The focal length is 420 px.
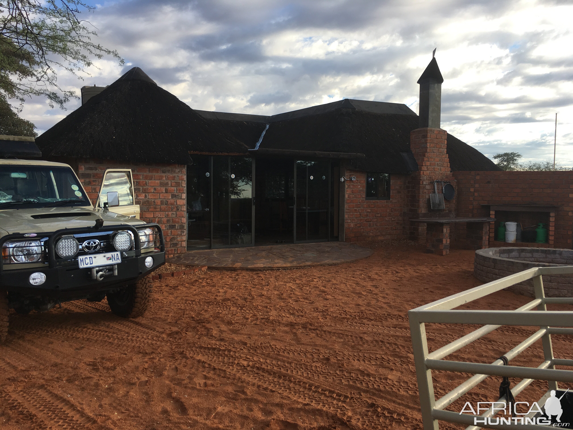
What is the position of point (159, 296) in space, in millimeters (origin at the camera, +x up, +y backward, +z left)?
(-1288, -6566, 1999)

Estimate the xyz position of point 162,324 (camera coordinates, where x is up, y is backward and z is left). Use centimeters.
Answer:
(-136, -516, 153)

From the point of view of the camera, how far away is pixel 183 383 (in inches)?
140

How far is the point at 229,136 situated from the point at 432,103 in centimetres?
665

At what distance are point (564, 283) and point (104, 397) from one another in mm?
6553

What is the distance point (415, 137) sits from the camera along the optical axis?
13555 mm

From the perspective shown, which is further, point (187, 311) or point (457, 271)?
point (457, 271)

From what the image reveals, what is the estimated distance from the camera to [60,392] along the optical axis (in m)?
3.41

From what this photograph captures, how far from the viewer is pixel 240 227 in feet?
36.6

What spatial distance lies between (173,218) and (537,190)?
10293 millimetres

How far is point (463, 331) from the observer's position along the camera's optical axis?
4.97 metres

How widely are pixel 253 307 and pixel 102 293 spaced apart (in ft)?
6.85

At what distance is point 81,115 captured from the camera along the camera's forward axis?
387 inches

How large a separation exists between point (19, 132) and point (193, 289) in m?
14.5

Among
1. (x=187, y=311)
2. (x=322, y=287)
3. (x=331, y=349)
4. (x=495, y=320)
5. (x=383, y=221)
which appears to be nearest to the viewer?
(x=495, y=320)

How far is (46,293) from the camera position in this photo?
13.3 feet

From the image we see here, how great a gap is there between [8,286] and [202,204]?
6.59 meters

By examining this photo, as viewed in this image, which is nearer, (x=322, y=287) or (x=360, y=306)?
(x=360, y=306)

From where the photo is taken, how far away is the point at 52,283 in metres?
4.02

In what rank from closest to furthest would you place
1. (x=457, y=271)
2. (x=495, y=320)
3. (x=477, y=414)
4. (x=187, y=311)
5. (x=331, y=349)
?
1. (x=495, y=320)
2. (x=477, y=414)
3. (x=331, y=349)
4. (x=187, y=311)
5. (x=457, y=271)

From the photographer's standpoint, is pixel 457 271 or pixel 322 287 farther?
pixel 457 271

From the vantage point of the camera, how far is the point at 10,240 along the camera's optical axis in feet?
12.9

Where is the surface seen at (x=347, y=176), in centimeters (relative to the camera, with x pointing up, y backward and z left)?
(114, -1235, -181)
